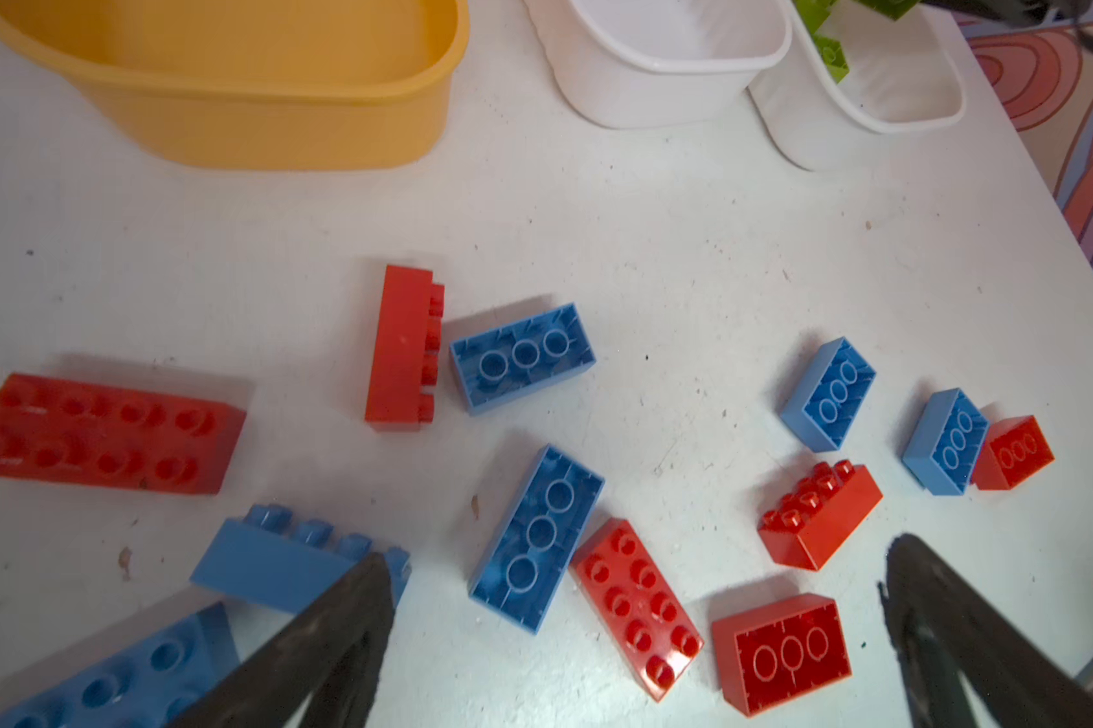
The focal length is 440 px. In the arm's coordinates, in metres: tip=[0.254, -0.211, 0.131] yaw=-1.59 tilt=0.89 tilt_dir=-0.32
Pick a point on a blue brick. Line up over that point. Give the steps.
Blue brick: at (528, 556)
Going straight down, the gripper lands at: (512, 550)
Offset right in the image: about 0.005 m
Offset up in the image: about -0.002 m
Image right, in the arm's axes = (cos(yaw), sin(yaw)) = (cos(-1.59), sin(-1.59)) = (-0.019, -1.000)
Image up, in the arm's axes = (-sin(yaw), cos(yaw)) = (1.000, -0.019)
Move = offset right * image right + offset up * image up = 0.005 * (-0.019, -1.000) + (-0.002) * (1.000, -0.019) = (-0.002, -0.005) m
New position = tip + move = (0.254, -0.211) + (-0.002, -0.005) = (0.252, -0.216) m
Distance to move = sqrt((-0.002)^2 + (-0.005)^2) = 0.005 m
Lined up to begin with (within 0.02 m)? 0.005 < 0.02, so yes
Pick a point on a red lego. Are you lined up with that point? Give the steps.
Red lego: at (135, 451)
Going straight down, the gripper lands at: (512, 550)
Offset right in the image: about -0.137 m
Offset up in the image: about 0.034 m
Image right, in the arm's axes = (cos(yaw), sin(yaw)) = (cos(-1.59), sin(-1.59)) = (-0.019, -1.000)
Image up, in the arm's axes = (-sin(yaw), cos(yaw)) = (1.000, -0.019)
Move = offset right * image right + offset up * image up = -0.137 * (-0.019, -1.000) + 0.034 * (1.000, -0.019) = (0.037, 0.136) m
New position = tip + move = (0.254, -0.211) + (0.037, 0.136) = (0.291, -0.075) m
Distance to move = sqrt(0.037^2 + 0.136^2) = 0.141 m
Lined up (within 0.02 m)? 0.141 >= 0.02, so no
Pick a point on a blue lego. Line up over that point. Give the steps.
Blue lego: at (143, 686)
Going straight down, the gripper lands at: (512, 550)
Offset right in the image: about -0.114 m
Offset up in the image: about -0.032 m
Image right, in the arm's axes = (cos(yaw), sin(yaw)) = (cos(-1.59), sin(-1.59)) = (-0.019, -1.000)
Image up, in the arm's axes = (-sin(yaw), cos(yaw)) = (1.000, -0.019)
Move = offset right * image right + offset up * image up = -0.114 * (-0.019, -1.000) + (-0.032) * (1.000, -0.019) = (-0.030, 0.115) m
New position = tip + move = (0.254, -0.211) + (-0.030, 0.115) = (0.224, -0.096) m
Distance to move = sqrt((-0.030)^2 + 0.115^2) = 0.119 m
Lined up to begin with (within 0.02 m)? 0.119 >= 0.02, so no
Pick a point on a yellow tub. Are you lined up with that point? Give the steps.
Yellow tub: at (256, 60)
Going straight down, the gripper lands at: (512, 550)
Offset right in the image: about -0.147 m
Offset up in the image: about 0.221 m
Image right, in the arm's axes = (cos(yaw), sin(yaw)) = (cos(-1.59), sin(-1.59)) = (-0.019, -1.000)
Image up, in the arm's axes = (-sin(yaw), cos(yaw)) = (1.000, -0.019)
Move = offset right * image right + offset up * image up = -0.147 * (-0.019, -1.000) + 0.221 * (1.000, -0.019) = (0.224, 0.143) m
New position = tip + move = (0.254, -0.211) + (0.224, 0.143) = (0.478, -0.068) m
Distance to move = sqrt(0.224^2 + 0.143^2) = 0.266 m
Lined up (within 0.02 m)? 0.266 >= 0.02, so no
